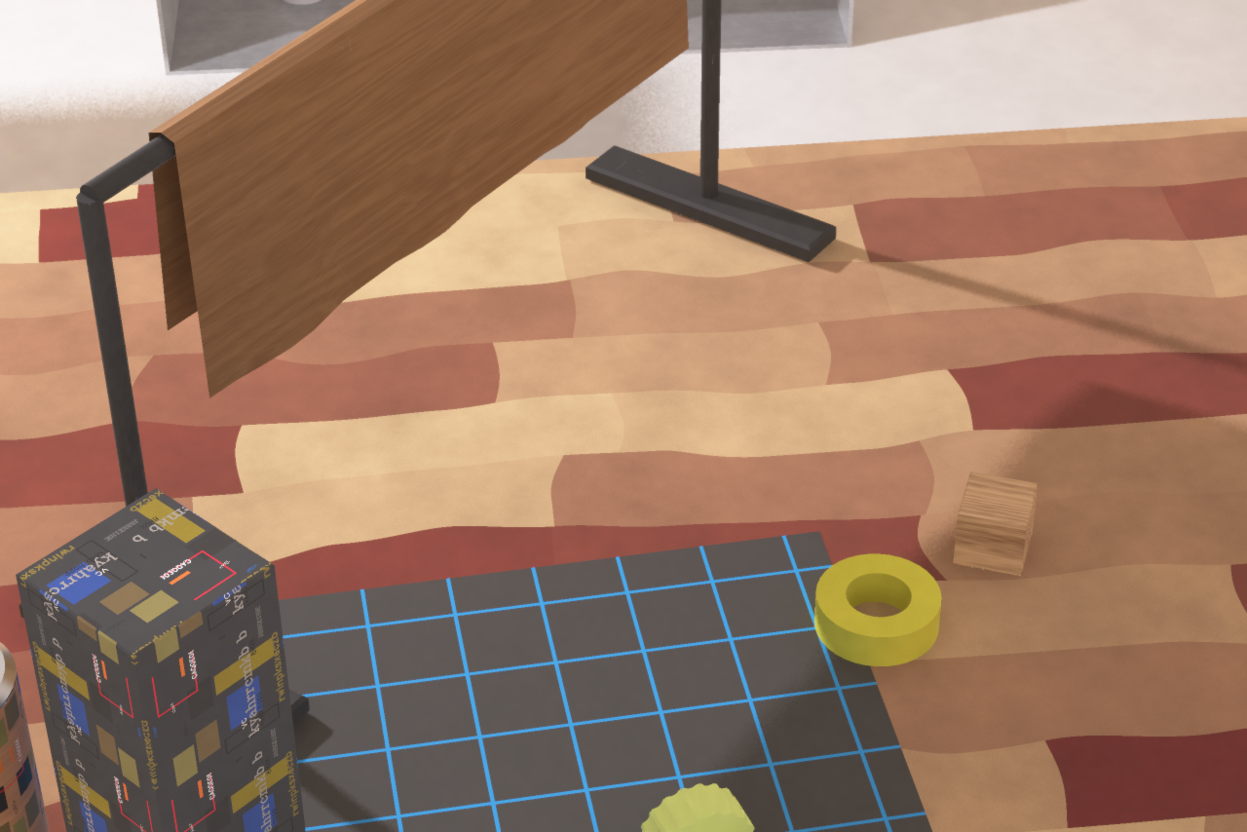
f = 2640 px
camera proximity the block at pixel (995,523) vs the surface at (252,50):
block at pixel (995,523)
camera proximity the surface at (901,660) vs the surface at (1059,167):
surface at (901,660)
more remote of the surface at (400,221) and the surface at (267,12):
surface at (267,12)
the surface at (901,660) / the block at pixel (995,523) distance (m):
0.09
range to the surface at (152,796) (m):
1.02
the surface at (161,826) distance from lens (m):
1.03
